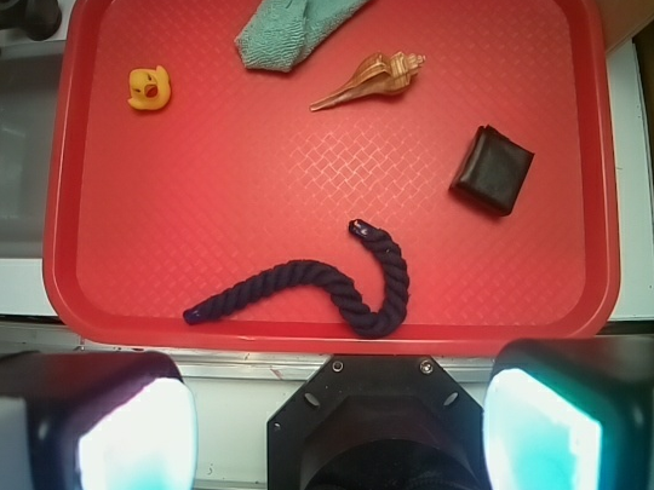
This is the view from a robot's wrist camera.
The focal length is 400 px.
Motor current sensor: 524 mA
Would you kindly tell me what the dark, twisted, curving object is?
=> It is a short piece of dark rope.
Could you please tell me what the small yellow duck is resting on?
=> The red tray
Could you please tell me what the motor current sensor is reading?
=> The motor current sensor is reading 524 mA.
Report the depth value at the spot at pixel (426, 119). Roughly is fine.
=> About 12 inches
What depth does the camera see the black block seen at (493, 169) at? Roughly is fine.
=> About 11 inches
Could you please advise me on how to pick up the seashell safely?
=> Gently, with a light grip
